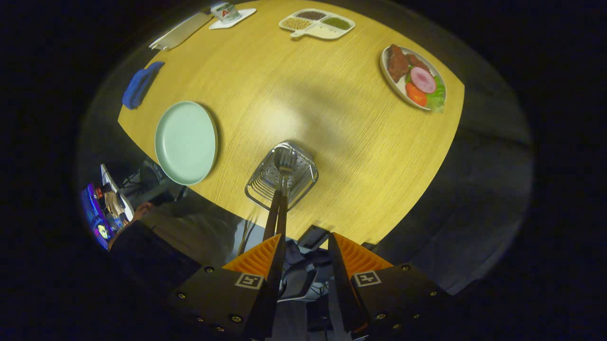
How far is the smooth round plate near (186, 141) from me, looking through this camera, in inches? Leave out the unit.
10.7
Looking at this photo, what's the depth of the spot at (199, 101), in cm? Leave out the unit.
24.9
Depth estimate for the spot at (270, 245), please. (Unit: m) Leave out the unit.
0.117
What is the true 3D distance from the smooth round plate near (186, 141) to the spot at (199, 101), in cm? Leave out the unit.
11.3
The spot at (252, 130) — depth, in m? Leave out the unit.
0.282
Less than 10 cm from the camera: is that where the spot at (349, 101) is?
no
